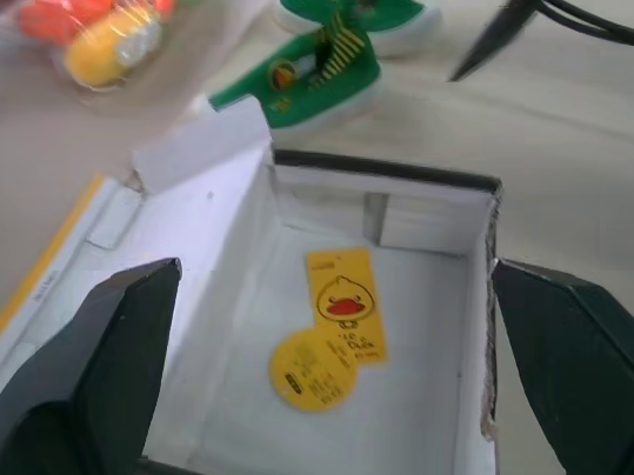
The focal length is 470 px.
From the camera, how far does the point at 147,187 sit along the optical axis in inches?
12.21

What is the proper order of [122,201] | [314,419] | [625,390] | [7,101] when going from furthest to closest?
[7,101] > [122,201] > [314,419] > [625,390]

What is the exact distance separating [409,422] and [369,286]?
7.8 centimetres

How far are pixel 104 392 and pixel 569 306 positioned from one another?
0.072 metres

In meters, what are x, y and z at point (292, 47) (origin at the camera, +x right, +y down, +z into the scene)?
(-0.019, -0.147, 0.361)

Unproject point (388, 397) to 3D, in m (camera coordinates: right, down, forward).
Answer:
(0.035, 0.080, 0.227)

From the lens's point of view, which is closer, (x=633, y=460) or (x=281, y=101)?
(x=633, y=460)

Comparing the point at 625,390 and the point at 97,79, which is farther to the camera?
the point at 97,79

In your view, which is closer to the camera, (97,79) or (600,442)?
(600,442)

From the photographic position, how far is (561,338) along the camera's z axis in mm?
76

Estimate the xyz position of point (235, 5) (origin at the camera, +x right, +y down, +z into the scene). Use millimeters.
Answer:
(-81, -231, 461)

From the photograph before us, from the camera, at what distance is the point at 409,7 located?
0.398m

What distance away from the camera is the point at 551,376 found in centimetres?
8.0

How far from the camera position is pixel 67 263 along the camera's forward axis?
0.275 meters

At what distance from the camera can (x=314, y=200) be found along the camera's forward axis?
272 millimetres

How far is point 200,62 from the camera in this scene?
1.327ft

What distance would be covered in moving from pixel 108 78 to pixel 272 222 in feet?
0.663

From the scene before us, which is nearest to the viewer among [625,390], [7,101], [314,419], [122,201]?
[625,390]

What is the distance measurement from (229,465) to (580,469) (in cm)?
17.3

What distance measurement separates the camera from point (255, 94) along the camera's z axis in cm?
34.9

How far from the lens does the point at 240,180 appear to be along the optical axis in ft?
0.825

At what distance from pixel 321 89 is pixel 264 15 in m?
0.152

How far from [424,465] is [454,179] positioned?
0.462 ft
